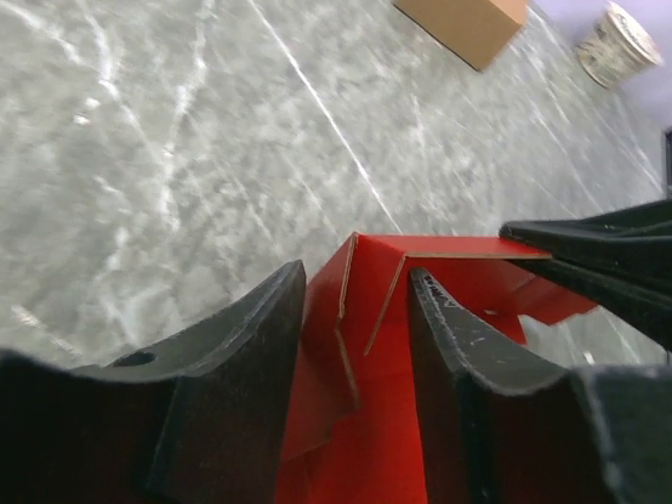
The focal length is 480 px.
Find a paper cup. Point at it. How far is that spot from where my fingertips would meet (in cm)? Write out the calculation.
Where the fingertips would meet: pixel (354, 277), depth ~ 14.9 cm
Paper cup: pixel (619, 50), depth ~ 51.5 cm
Ahead = object depth - fingertip depth = 51.5 - 14.9 = 36.6 cm
Right of the fingertips ~ 27.5 cm
Down from the fingertips ~ -20.3 cm
Straight-line distance = sqrt(ahead**2 + right**2 + down**2) = sqrt(36.6**2 + 27.5**2 + (-20.3)**2) = 50.1 cm
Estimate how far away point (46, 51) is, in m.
0.20
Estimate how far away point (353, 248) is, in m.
0.14
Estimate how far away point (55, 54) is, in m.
0.20
